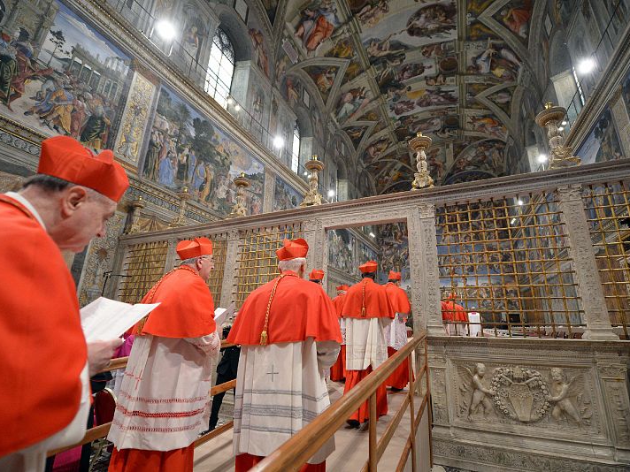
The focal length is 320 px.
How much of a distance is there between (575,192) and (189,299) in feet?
16.4

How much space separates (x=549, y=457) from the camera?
3.63m

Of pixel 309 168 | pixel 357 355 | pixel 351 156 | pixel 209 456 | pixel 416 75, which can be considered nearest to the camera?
pixel 209 456

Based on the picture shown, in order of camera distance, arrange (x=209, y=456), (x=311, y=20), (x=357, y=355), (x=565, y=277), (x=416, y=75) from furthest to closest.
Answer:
(x=416, y=75) > (x=311, y=20) > (x=565, y=277) > (x=357, y=355) > (x=209, y=456)

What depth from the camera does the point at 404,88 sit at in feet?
67.1

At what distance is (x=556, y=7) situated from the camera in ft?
38.7

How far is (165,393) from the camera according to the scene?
2392 mm

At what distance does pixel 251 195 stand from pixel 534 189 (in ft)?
34.3

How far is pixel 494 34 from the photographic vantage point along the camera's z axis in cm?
1587

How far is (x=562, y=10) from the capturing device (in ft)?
37.3

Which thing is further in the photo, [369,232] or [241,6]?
[369,232]

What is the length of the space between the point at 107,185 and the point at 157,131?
1002 cm

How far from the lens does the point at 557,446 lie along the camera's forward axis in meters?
3.66

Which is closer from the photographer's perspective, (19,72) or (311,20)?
(19,72)

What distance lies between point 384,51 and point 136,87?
45.8ft

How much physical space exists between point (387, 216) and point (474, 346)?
7.67ft

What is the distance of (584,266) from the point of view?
4.05m

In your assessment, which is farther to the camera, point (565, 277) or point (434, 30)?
point (434, 30)

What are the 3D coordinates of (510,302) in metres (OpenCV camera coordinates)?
(12.45, 4.24, 19.93)

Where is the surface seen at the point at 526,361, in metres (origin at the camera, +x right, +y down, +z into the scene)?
(2.67, 1.58, 3.95)

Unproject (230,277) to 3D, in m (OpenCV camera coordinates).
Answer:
(-1.76, 0.88, 6.73)

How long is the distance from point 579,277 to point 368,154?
22.9 metres

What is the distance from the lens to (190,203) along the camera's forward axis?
1039cm
